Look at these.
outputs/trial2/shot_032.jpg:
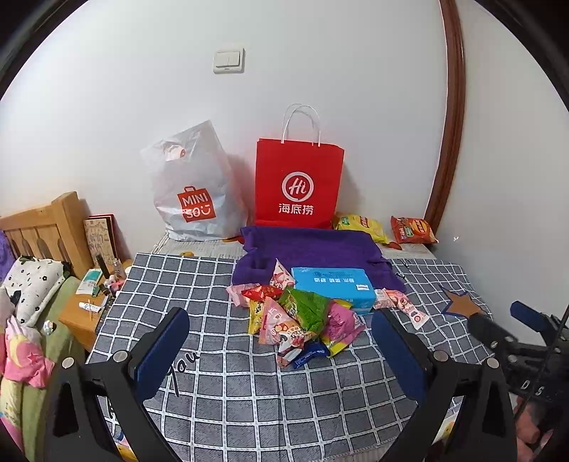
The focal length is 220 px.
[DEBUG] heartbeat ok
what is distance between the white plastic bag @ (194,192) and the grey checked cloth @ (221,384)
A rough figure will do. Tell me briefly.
44 centimeters or so.
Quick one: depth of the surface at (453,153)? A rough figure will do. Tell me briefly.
Roughly 58 centimeters.
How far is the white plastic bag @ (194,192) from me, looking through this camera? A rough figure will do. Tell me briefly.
Roughly 51 centimeters from the viewpoint.
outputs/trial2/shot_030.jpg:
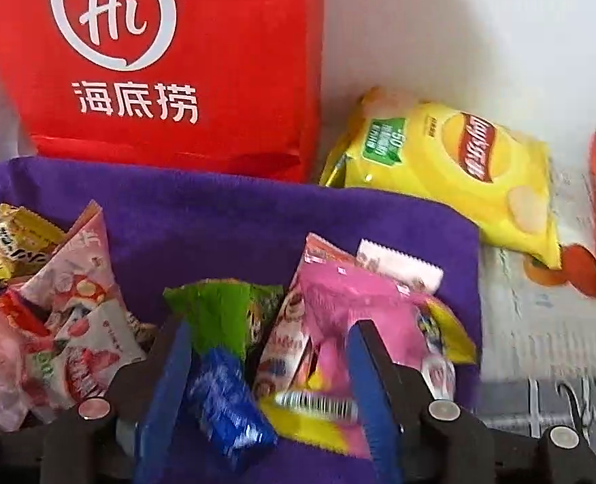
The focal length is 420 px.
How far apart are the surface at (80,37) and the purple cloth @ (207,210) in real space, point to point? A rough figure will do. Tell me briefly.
Around 14 centimeters, point to point.
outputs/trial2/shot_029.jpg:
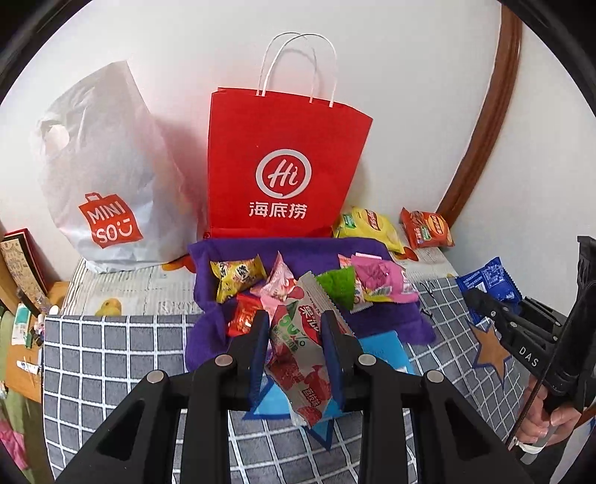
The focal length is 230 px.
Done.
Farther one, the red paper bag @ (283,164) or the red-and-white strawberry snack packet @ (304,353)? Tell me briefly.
The red paper bag sits farther back.
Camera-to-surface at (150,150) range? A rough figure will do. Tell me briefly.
Depth: 22 centimeters.
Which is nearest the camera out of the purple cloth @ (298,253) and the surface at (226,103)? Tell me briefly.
I'd say the surface at (226,103).
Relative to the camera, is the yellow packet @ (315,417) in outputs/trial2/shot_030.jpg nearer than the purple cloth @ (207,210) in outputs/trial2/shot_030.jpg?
yes
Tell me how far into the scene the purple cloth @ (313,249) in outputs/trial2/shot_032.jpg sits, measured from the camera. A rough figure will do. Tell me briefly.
59 centimeters, roughly.
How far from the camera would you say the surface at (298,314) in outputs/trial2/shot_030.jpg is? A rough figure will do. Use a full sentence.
The camera is 23 centimeters from the surface at (298,314) in outputs/trial2/shot_030.jpg.
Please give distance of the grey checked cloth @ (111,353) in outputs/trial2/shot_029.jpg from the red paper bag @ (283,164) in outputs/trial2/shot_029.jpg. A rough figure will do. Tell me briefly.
Estimated: 36 centimeters.
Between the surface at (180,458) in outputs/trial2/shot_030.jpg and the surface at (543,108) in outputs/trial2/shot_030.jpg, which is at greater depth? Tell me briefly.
the surface at (543,108) in outputs/trial2/shot_030.jpg
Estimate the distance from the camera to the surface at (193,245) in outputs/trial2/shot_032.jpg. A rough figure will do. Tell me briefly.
I'd say 57 centimeters.
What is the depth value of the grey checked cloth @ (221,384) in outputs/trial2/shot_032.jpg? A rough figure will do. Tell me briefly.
Around 26 centimeters.
